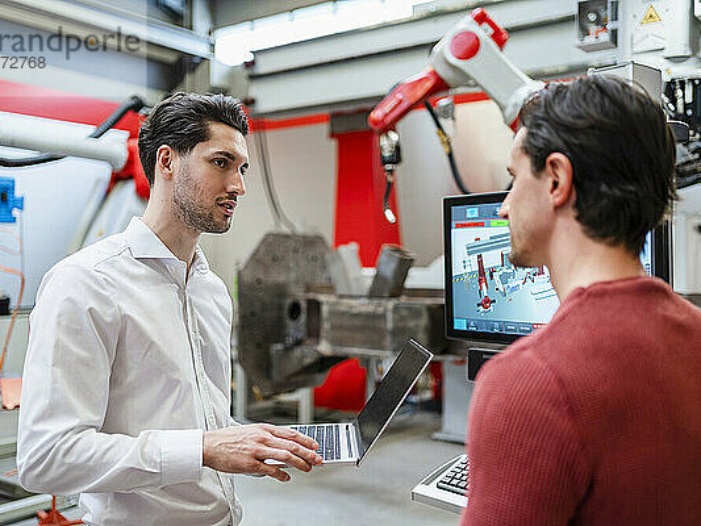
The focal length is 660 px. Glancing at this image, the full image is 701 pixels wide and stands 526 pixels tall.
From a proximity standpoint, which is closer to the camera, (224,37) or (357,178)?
(224,37)

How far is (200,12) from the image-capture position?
4041 mm

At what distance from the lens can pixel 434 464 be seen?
3.62 m

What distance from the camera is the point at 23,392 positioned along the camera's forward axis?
115 centimetres

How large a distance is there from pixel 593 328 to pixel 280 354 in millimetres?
3116

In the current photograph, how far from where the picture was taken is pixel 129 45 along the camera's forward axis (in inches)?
158

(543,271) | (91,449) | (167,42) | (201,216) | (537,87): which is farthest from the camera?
(167,42)

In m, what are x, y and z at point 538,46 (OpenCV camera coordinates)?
(0.92, -1.06, 3.24)

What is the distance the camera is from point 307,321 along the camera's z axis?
375 cm

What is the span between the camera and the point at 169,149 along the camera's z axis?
1.37 meters

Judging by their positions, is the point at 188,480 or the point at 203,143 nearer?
the point at 188,480

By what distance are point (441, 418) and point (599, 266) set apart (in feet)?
13.7

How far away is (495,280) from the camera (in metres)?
1.73

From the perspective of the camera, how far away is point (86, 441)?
3.60ft

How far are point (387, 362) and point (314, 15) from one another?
2028 millimetres

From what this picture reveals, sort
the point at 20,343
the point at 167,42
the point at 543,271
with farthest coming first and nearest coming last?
the point at 167,42 → the point at 20,343 → the point at 543,271

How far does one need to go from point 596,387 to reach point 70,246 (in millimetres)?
3420

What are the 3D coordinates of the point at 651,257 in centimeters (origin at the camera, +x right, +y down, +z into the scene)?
(67, -1, 149)

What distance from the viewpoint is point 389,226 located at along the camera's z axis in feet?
16.5

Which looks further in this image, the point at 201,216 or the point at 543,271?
the point at 543,271

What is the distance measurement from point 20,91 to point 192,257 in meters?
2.54

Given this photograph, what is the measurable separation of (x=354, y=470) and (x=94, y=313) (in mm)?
2618

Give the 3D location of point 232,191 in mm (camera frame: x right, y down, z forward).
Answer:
(-247, -149, 1377)
